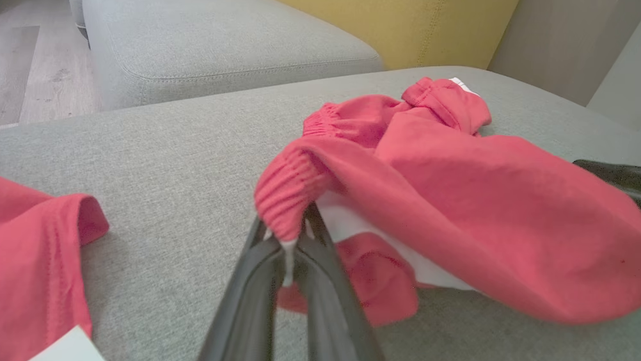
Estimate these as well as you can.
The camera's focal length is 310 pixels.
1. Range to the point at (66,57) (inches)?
48.2 inches.
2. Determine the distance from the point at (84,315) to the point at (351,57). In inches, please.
Around 25.2 inches.
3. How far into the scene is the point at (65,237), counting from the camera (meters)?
Close to 0.130 meters.
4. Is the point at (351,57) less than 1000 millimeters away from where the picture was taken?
Yes
